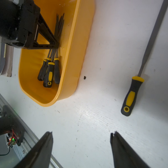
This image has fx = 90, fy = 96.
Compute the depth of the yellow-orange storage box @ (84, 43) in camera coordinates. Report lengths in centimeters.
18.9 cm
how far to strafe and how far to raise or lower to aim at the yellow-orange storage box @ (84, 43)
Report lengths in centimeters.
0.9 cm to the right and 7.0 cm up
